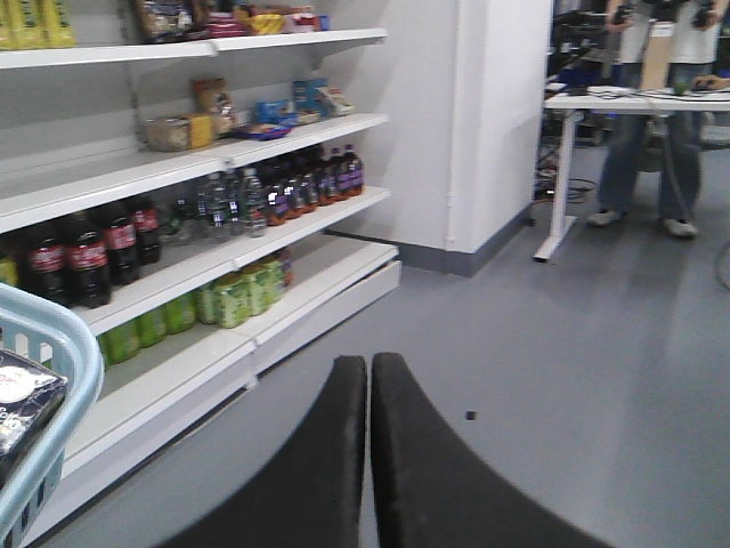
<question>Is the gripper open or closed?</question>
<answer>The gripper looks closed, with its two dark fingers together.</answer>
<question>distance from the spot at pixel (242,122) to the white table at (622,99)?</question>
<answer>5.1 ft</answer>
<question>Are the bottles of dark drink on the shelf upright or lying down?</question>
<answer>Standing upright</answer>
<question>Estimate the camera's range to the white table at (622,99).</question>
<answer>7.8 ft</answer>
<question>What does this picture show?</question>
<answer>A dark gripper points out over a grey floor beside white shelves of bottles, cans and packaged snacks, with part of a light blue basket at the left and a person standing behind a white table in the background.</answer>
